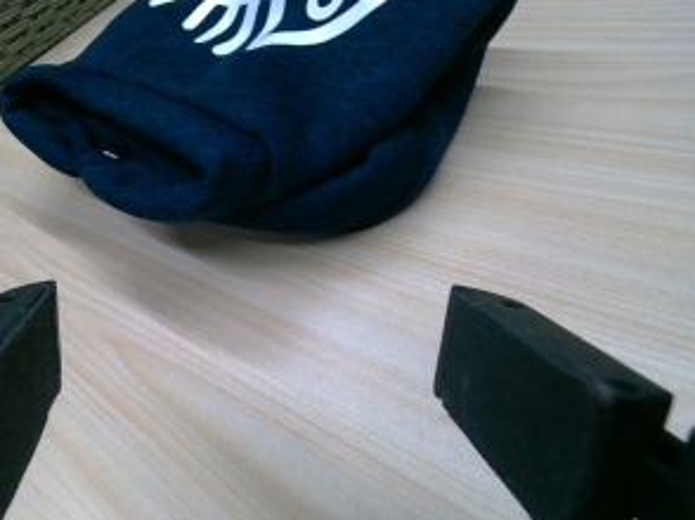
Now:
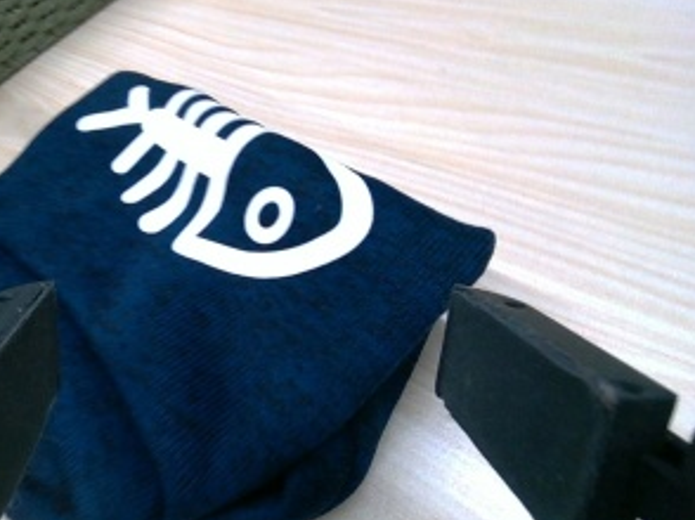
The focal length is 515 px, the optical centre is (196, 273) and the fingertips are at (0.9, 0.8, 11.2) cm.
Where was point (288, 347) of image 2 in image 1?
[356, 68]
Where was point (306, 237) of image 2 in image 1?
out of view
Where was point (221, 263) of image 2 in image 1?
[291, 41]
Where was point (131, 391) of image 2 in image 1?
[227, 105]
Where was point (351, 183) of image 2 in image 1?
out of view
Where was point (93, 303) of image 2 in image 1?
[184, 82]
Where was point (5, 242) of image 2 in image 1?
[103, 67]
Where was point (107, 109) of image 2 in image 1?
out of view
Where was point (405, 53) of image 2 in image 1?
out of view
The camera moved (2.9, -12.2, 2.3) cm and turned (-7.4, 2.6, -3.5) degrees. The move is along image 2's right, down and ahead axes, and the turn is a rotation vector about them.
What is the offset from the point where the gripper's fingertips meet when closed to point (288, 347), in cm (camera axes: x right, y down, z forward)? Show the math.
In image 1: (356, 68)
Lens distortion: small
With the camera's turn undone = (356, 68) rotated by (7.4, -2.6, 3.5) degrees = (354, 0)
Shift in y = 0 - 347 = -347 px
Pixels from centre = 0 - 273 = -273 px
Depth = (focal length * move down - pixels from centre * move ahead) / shift = (515 * (-12.2) - (-273) * 2.3) / (-347) = (-6283 - (-627.9)) / (-347) = -5655.1 / (-347) = 16.3 cm
Right of the camera = (x - centre x) * depth / focal length = (288 - 196) * 16.3 / 515 = 2.9 cm
Down from the camera = (y - centre y) * depth / focal length = (347 - 273) * 16.3 / 515 = 2.3 cm
Offset = (right, down, depth) - fingertips = (2.9, 2.3, 16.3) - (0.9, 0.8, 11.2) = (2.0, 1.5, 5.1) cm
Would the fingertips close on that exact spot? no
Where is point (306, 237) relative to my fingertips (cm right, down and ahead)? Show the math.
In image 1: out of view, so can't triangulate
Depth by eye ~ 17.0 cm
Right of the camera = (x - centre x) * depth / focal length = (306 - 196) * 17.0 / 515 = 3.6 cm
Down from the camera = (y - centre y) * depth / focal length = (237 - 273) * 17.0 / 515 = -1.2 cm
Offset = (right, down, depth) - fingertips = (3.6, -1.2, 17.0) - (0.9, 0.8, 11.2) = (2.7, -2.0, 5.8) cm
Would the fingertips close on that exact spot? no
